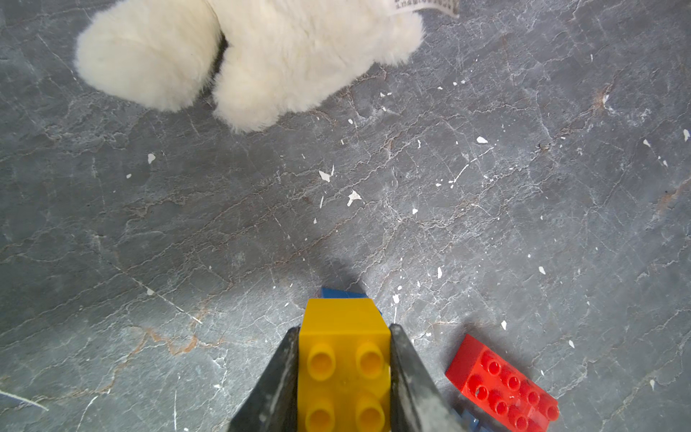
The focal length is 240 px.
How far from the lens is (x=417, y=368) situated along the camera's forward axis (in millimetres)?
71

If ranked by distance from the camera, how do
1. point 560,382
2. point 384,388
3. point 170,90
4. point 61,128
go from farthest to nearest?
point 560,382 → point 61,128 → point 170,90 → point 384,388

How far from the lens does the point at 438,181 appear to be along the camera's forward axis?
7.20 inches

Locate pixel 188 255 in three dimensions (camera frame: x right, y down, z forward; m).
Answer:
(-0.100, 0.030, 0.154)

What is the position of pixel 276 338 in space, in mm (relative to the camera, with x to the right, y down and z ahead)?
(-45, 80, 157)

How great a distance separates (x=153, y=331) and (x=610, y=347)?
13.07 inches

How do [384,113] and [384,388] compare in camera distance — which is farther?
[384,113]

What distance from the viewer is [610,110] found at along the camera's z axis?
213 millimetres

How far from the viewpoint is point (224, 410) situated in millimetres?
149

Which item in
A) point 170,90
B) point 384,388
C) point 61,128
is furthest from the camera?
point 61,128

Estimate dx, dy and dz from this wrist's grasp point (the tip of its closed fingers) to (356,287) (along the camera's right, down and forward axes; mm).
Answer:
(8, 2, 72)

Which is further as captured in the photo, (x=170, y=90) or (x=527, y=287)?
(x=527, y=287)

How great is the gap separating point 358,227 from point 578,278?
18.2cm

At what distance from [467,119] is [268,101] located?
0.15 meters

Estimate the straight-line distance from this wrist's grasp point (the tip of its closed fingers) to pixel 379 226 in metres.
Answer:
0.09

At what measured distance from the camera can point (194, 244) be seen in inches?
6.11

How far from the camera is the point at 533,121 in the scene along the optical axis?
0.20m

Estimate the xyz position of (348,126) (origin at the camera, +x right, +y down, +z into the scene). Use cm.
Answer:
(0.2, -5.4, 17.6)

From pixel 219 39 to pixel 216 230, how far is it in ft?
0.34

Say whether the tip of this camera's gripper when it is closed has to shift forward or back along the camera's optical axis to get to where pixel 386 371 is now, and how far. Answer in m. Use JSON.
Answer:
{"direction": "back", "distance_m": 0.017}

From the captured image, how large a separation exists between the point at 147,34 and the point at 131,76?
0.81 inches

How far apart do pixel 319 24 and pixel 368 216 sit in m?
0.11

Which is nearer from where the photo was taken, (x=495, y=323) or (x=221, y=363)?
(x=221, y=363)

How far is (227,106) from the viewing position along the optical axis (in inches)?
5.58

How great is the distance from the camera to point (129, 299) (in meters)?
0.15

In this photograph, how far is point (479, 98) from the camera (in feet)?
0.64

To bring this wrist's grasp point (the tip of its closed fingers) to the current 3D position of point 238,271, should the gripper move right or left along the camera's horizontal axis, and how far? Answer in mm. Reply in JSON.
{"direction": "left", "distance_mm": 69}
